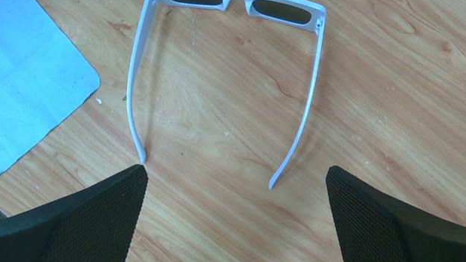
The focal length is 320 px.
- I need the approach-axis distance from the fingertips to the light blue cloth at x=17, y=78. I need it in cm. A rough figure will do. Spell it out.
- Fifteen centimetres.
